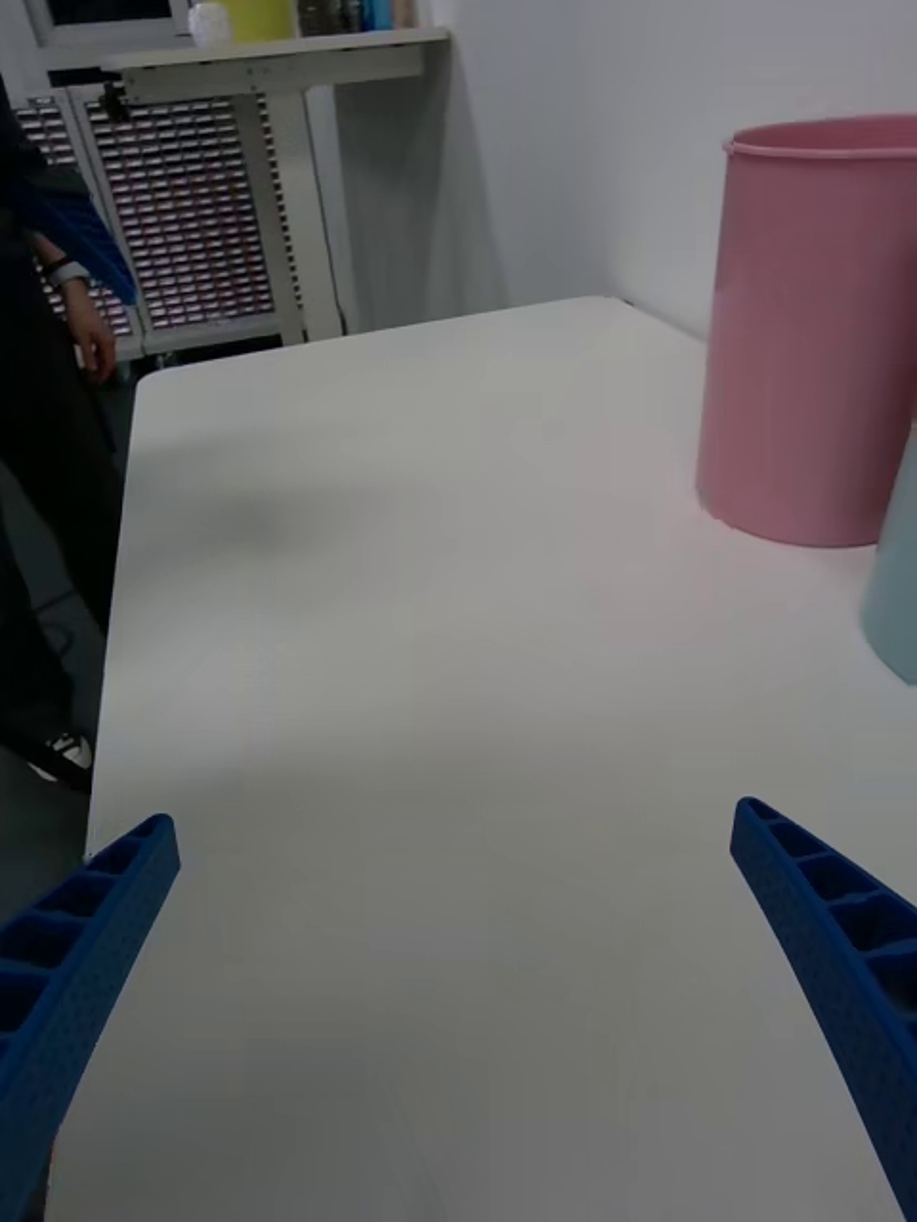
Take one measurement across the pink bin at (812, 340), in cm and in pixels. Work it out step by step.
True span ≈ 26.3 cm
Edges: (796, 543), (836, 121)
Apparent span = √((836 - 796)² + (543 - 121)²) = 424 px
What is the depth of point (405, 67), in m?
1.41
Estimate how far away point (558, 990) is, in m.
0.27
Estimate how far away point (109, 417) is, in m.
2.95
